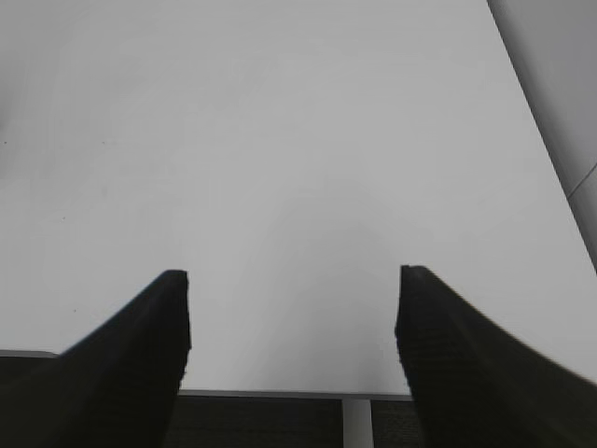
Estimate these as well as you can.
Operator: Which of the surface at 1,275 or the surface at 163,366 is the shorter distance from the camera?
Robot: the surface at 163,366
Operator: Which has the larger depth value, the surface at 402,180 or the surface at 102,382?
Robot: the surface at 402,180
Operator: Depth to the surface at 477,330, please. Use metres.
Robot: 0.086 m
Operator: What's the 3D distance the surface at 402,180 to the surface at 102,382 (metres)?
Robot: 0.388 m
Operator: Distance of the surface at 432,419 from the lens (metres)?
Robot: 0.098 m
